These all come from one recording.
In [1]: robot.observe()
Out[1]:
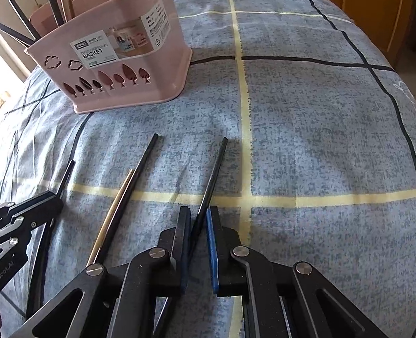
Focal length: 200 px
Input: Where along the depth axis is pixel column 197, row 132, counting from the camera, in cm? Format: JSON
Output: {"result_cm": 15.6}
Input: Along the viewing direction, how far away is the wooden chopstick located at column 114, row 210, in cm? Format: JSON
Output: {"result_cm": 13.8}
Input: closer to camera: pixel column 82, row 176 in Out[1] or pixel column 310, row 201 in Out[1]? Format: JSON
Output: {"result": "pixel column 310, row 201 in Out[1]"}
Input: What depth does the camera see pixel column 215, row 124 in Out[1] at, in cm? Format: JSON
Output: {"result_cm": 15.6}
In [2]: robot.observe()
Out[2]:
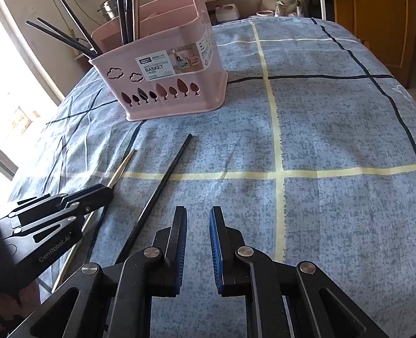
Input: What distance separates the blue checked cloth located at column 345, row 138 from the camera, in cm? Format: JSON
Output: {"result_cm": 15.9}
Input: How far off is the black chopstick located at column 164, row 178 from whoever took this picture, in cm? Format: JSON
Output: {"result_cm": 19.4}
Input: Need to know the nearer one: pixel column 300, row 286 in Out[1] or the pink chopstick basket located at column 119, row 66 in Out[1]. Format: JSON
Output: {"result": "pixel column 300, row 286 in Out[1]"}
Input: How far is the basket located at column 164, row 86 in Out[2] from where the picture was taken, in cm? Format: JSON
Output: {"result_cm": 22.2}
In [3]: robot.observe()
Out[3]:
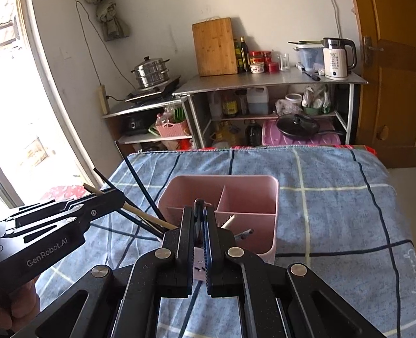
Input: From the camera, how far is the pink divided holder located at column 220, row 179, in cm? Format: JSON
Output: {"result_cm": 27.6}
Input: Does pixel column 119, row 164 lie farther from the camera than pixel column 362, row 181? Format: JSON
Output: {"result": true}
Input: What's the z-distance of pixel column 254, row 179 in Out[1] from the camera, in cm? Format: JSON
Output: {"result_cm": 13.2}
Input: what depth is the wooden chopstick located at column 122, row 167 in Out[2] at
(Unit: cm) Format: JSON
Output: {"result_cm": 21.7}
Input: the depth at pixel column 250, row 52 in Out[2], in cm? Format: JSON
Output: {"result_cm": 30.4}
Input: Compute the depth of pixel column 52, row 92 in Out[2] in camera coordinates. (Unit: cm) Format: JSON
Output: {"result_cm": 108.7}
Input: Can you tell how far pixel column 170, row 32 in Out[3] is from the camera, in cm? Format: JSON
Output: {"result_cm": 134.1}
